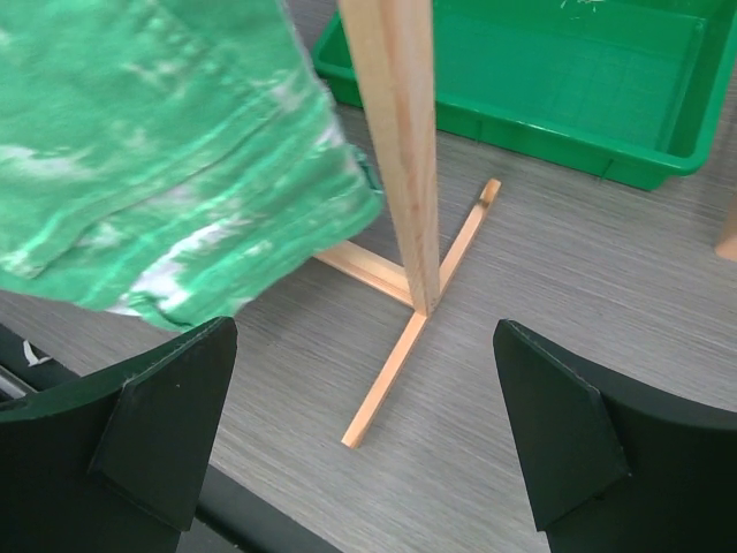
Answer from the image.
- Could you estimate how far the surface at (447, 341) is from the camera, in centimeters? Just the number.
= 39.9
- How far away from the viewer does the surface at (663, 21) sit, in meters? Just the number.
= 0.479
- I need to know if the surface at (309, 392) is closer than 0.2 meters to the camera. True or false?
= false
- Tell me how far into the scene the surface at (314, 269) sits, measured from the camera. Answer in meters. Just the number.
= 0.443
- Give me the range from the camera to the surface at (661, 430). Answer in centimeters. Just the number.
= 6.3
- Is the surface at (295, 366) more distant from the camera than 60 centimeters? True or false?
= false
